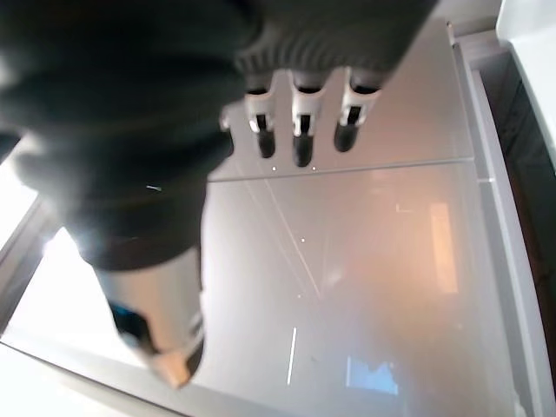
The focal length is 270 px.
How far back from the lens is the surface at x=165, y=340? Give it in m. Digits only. 0.077
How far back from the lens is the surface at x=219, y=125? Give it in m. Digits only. 0.060
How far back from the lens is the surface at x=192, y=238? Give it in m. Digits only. 0.069
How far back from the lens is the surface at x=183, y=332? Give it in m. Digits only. 0.080
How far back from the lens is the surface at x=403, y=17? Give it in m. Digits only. 0.063
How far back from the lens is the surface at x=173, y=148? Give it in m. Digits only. 0.055
